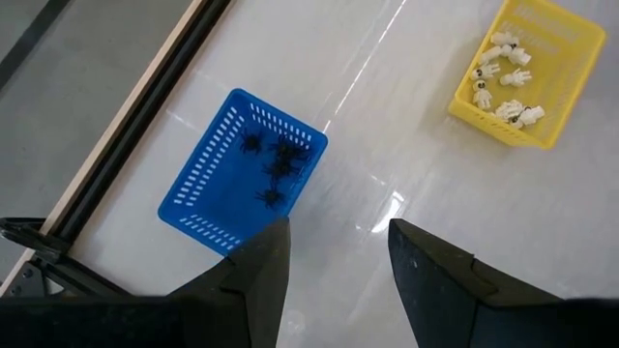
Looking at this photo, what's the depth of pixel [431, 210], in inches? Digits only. 14.4
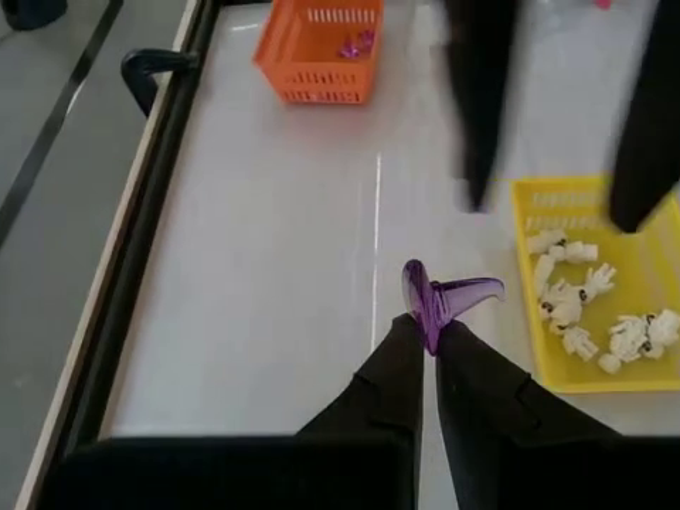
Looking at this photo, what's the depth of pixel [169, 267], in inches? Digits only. 15.5
